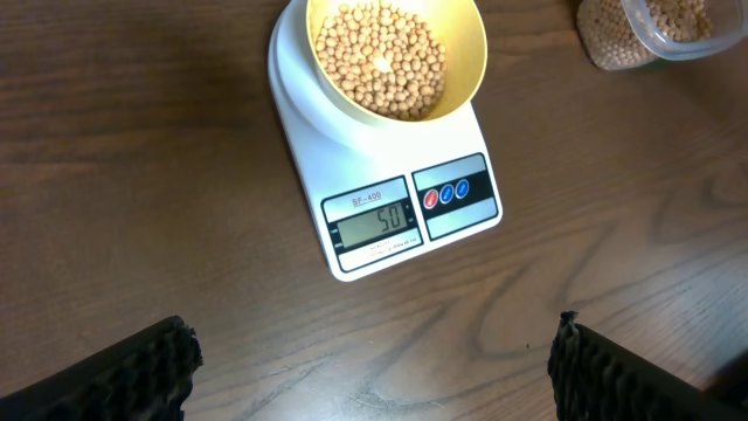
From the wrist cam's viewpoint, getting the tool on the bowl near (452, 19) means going up.
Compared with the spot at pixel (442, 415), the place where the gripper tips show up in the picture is higher.
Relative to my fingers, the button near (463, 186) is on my right.
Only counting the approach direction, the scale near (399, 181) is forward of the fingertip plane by 195 mm.
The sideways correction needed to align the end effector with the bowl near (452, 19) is 54 mm to the right.
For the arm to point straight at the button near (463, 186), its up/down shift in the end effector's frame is 44 mm down.
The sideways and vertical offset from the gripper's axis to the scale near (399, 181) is 16 mm to the right and 34 mm down.
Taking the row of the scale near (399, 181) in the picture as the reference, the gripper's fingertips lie below it.
